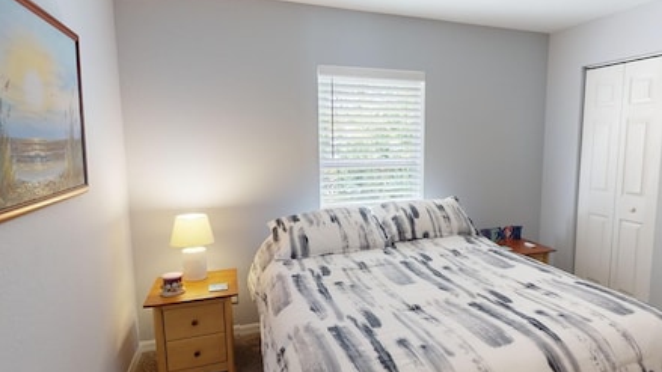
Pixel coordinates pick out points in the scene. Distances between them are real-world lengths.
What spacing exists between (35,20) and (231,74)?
4.83 feet

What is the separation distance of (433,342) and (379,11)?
246 centimetres

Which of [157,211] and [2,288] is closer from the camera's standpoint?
[2,288]

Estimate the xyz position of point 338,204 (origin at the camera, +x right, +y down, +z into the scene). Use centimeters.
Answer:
(7, 14, 316)

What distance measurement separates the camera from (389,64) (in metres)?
3.14

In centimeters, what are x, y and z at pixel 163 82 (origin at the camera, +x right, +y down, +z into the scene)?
(-104, -66, 279)

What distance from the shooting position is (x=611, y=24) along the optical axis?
2867 millimetres

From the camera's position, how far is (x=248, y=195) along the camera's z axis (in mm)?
2975

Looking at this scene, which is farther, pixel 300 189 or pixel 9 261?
pixel 300 189

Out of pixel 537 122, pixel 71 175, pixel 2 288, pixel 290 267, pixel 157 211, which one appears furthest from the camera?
pixel 537 122

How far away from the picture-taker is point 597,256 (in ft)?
10.2

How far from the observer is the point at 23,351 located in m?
1.34

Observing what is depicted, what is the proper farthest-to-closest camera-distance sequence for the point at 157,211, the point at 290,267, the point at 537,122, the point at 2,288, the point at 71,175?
the point at 537,122, the point at 157,211, the point at 290,267, the point at 71,175, the point at 2,288

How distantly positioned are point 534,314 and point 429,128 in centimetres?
197

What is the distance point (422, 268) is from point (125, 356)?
5.79 feet

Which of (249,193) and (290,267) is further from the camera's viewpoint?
(249,193)

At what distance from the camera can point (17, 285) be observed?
1.32 meters

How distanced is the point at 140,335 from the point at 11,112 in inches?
81.0

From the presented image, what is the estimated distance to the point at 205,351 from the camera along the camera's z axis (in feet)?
7.93

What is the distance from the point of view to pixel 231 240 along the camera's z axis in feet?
9.74

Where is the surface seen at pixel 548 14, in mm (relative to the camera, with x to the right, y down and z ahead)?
(1646, -1301, 2920)

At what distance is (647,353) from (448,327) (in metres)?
0.73

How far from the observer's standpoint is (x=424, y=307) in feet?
5.70
